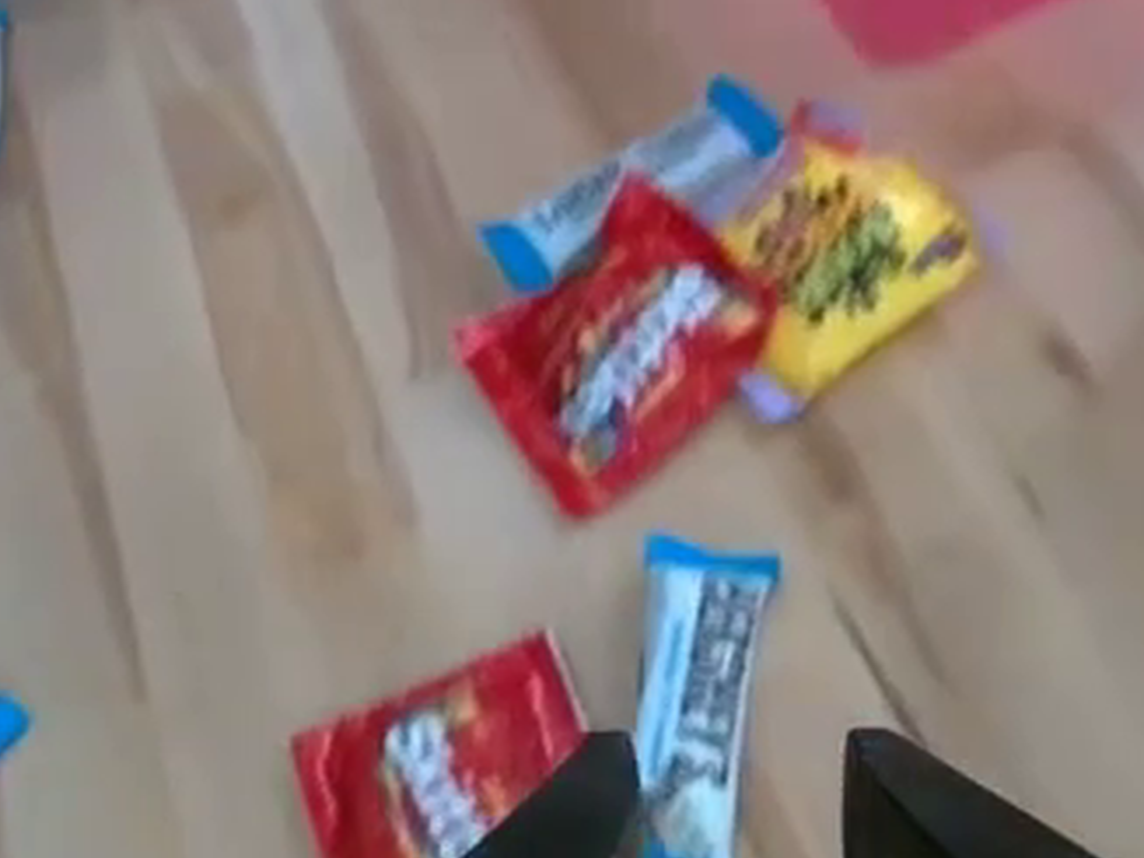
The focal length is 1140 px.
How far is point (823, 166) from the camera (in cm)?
31.1
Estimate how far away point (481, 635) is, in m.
0.29
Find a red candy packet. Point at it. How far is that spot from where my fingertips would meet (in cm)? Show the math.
Where the fingertips would meet: pixel (767, 794), depth: about 10.9 cm
Red candy packet: pixel (606, 362), depth: about 30.4 cm
Ahead = object depth - fingertip depth = 30.4 - 10.9 = 19.5 cm
Right of the fingertips: about -2.4 cm
Down from the fingertips: about -8.2 cm
Total distance = sqrt(ahead^2 + right^2 + down^2) = sqrt(19.5^2 + (-2.4)^2 + (-8.2)^2) = 21.3 cm
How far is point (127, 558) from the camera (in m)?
0.33
